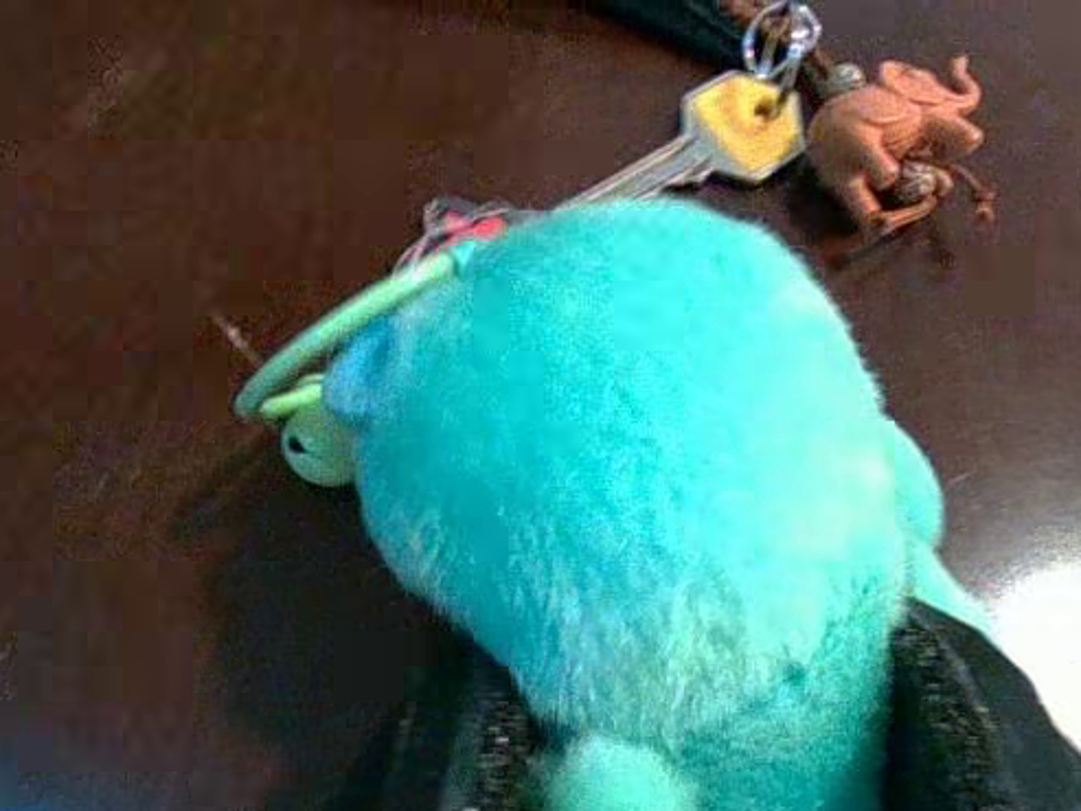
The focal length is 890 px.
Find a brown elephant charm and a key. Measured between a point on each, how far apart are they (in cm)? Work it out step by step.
Brown elephant charm: at (893, 136), depth ≈ 15.2 cm
Key: at (733, 136), depth ≈ 16.2 cm
Difference across the image ≈ 2.7 cm
Depth difference = 16.2 - 15.2 = 1.0 cm
Total distance = √(difference across the image² + depth difference²) = √(2.7² + 1.0²) = 2.9 cm
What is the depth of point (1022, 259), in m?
0.162
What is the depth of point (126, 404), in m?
0.139
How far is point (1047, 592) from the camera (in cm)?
14.0
